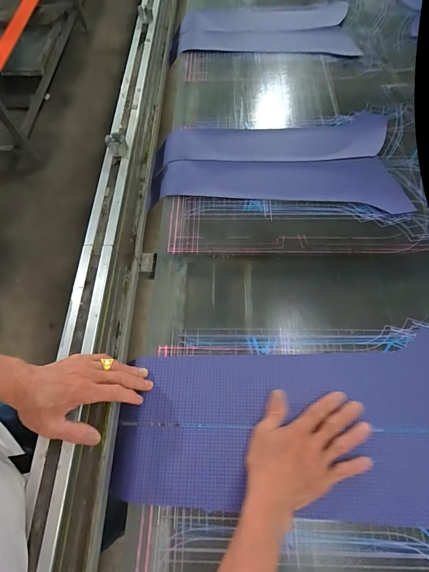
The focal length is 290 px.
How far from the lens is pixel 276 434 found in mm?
364

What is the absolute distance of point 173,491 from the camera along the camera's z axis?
36.7cm

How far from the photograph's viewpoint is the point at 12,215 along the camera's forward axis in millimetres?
1451

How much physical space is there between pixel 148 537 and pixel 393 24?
1160 millimetres

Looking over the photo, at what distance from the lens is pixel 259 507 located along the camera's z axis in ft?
1.033

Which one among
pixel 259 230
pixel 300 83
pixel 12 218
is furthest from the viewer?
pixel 12 218

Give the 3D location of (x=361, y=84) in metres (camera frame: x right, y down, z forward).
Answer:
(0.329, -0.449, 0.653)

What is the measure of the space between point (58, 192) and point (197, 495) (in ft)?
5.134

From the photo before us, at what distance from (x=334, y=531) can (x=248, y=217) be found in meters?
0.461

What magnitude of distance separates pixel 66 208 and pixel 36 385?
1358 mm

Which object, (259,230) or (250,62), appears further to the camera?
(250,62)

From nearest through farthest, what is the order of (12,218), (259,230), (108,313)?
(108,313)
(259,230)
(12,218)

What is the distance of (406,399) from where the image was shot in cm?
40.2

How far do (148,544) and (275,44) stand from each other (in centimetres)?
98.3

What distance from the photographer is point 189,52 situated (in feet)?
2.321

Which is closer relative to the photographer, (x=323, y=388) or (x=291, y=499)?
(x=291, y=499)

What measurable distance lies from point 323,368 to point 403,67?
72.9 centimetres

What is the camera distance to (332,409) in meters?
0.385

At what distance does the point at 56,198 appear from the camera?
1.493 m

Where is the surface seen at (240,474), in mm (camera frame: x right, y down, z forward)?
(33, 238, 370)

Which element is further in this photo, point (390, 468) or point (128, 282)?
point (128, 282)

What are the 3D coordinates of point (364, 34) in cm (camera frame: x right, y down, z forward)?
(37.0, -62.1, 72.3)

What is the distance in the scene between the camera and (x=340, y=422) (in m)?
0.379
